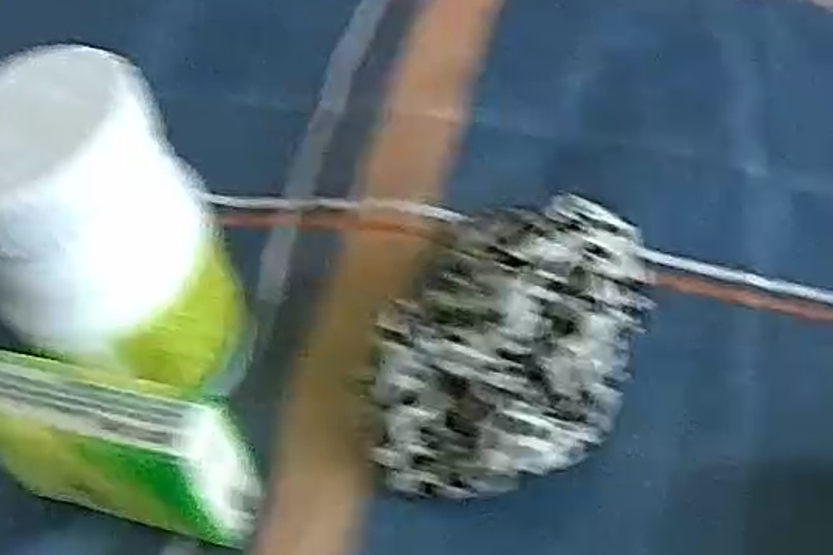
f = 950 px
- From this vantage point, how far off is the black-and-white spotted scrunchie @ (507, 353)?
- Approx. 22 centimeters.
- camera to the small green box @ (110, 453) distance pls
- Approx. 19 centimeters.
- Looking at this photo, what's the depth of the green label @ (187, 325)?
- Approx. 22 centimeters.
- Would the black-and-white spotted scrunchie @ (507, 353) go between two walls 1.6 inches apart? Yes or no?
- No.
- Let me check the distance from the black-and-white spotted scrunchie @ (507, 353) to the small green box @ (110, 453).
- Approx. 9 centimeters.
